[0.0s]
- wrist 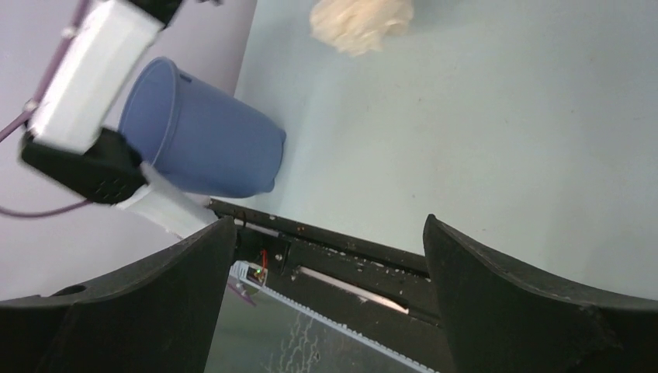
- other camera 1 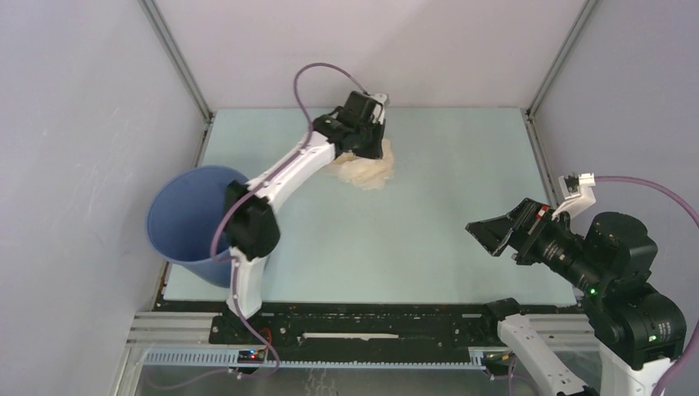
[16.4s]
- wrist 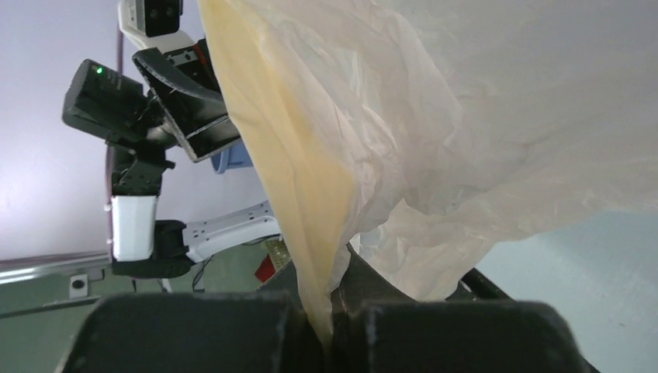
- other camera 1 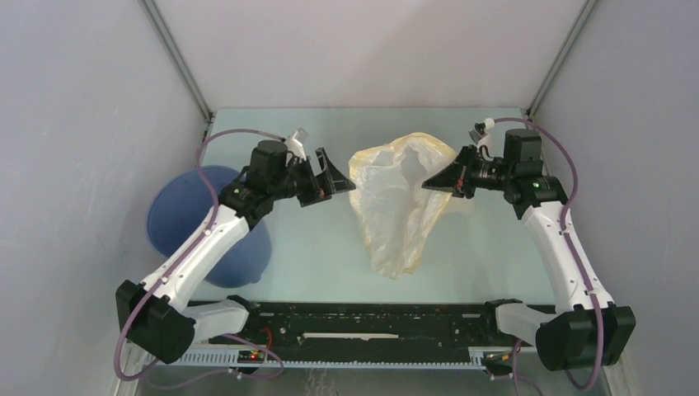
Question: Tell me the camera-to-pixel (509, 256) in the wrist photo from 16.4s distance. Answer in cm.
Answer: 38.8 cm

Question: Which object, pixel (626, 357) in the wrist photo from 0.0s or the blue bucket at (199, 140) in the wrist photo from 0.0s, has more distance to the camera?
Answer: the blue bucket at (199, 140) in the wrist photo from 0.0s

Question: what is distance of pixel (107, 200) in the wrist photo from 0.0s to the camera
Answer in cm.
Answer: 42.2 cm

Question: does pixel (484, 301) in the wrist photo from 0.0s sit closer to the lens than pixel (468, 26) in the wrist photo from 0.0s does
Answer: yes

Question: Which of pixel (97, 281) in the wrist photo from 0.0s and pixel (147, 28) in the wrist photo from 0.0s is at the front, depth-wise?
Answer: pixel (97, 281) in the wrist photo from 0.0s

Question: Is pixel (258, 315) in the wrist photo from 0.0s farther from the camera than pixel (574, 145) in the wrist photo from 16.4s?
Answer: yes

